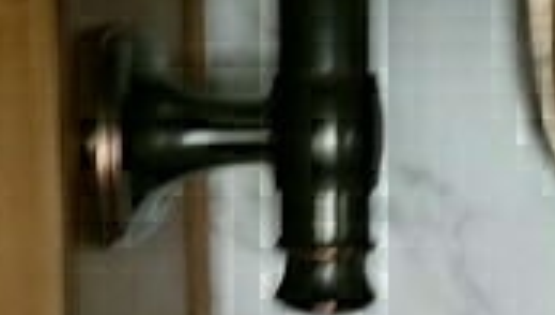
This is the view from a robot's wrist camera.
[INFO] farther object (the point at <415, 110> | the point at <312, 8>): The point at <415, 110>.
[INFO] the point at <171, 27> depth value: 281mm.
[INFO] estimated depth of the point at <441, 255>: 309mm.
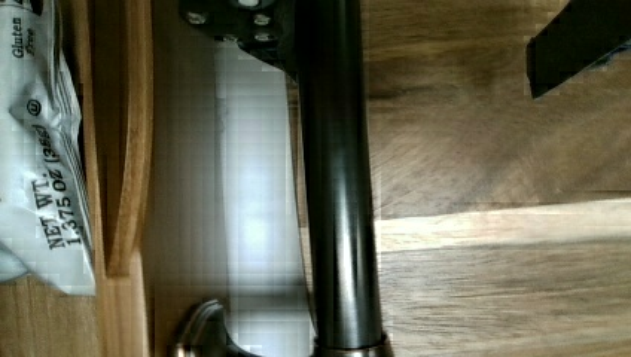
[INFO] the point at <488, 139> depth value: 209mm.
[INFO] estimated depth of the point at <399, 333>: 208mm.
